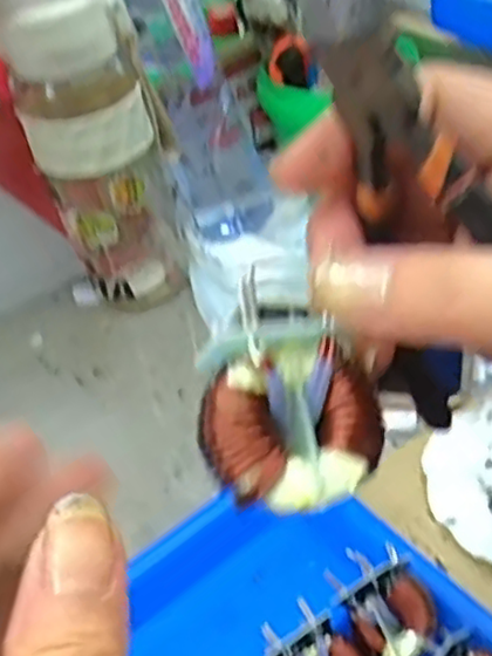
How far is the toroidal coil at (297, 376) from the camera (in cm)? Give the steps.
Edges: (289, 259), (289, 514)
Actual size ≈ 5.8 cm
Apparent size = 514 - 259 = 255 px
Focal length ≈ 780 px
Distance = focal length · actual size / apparent size = 780 · 5.8 / 255 = 17.7 cm
